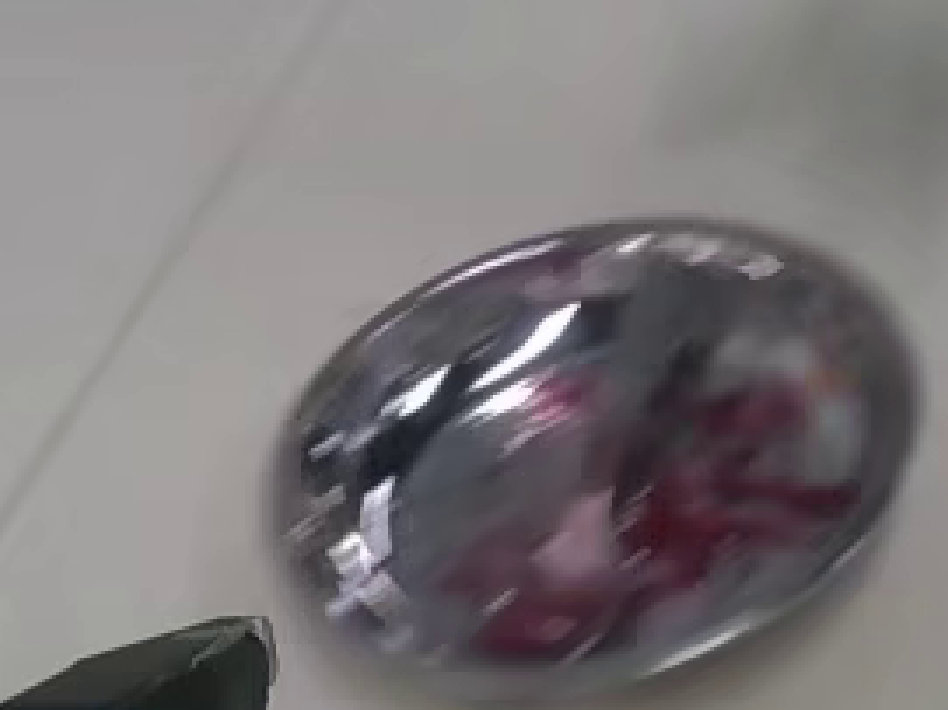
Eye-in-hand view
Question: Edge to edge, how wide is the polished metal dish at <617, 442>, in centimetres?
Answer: The polished metal dish at <617, 442> has a width of 13.2 cm.

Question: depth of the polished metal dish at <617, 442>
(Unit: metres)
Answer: Looking through the camera, the polished metal dish at <617, 442> is about 0.303 m away.

